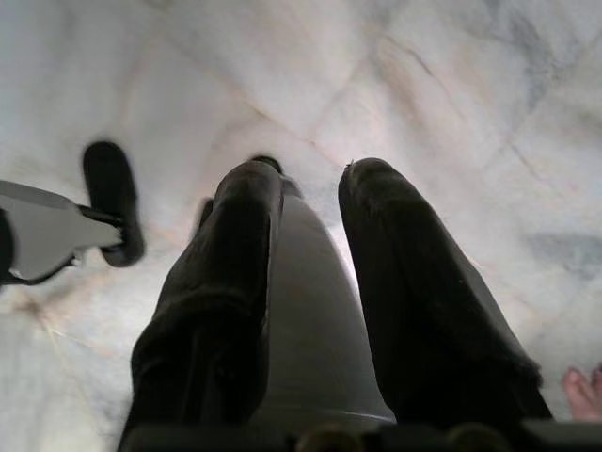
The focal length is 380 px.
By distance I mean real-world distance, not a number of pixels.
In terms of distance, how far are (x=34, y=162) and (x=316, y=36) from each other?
0.459 meters

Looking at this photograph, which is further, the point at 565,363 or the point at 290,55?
the point at 565,363

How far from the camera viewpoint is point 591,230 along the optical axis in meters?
0.674

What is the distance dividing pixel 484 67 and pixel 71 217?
62.4 centimetres

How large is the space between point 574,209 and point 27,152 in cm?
89.5

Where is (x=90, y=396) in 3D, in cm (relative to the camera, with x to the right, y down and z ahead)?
(-34.7, 29.6, 64.7)

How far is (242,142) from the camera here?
0.585 metres

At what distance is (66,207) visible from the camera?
412 millimetres

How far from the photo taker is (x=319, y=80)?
57.9cm

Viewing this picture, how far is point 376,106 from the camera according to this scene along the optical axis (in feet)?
1.948

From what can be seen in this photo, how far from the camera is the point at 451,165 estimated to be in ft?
2.046

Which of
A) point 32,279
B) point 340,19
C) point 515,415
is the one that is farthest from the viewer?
point 340,19

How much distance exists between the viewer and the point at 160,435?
5.0 centimetres

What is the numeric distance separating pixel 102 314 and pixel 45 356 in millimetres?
119

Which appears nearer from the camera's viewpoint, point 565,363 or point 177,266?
point 177,266

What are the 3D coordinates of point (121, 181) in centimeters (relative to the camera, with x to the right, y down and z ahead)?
(-26.4, -6.3, 57.9)

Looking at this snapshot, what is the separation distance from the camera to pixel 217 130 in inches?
22.76

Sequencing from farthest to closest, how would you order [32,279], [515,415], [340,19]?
[340,19], [32,279], [515,415]

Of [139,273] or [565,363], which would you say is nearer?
[139,273]

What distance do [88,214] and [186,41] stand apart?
0.921 feet

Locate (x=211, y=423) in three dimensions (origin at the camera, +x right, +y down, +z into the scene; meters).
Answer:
(-0.015, 0.035, 0.067)

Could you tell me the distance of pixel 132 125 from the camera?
1.855 ft

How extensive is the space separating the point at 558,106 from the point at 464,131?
0.550 feet
